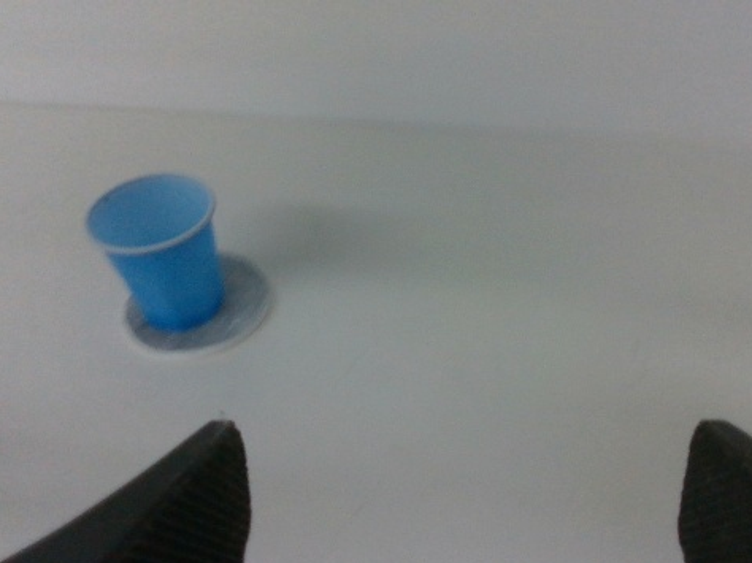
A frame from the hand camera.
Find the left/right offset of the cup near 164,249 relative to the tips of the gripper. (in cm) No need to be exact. left: 15 centimetres
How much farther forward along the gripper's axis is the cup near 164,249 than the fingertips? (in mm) 265 millimetres
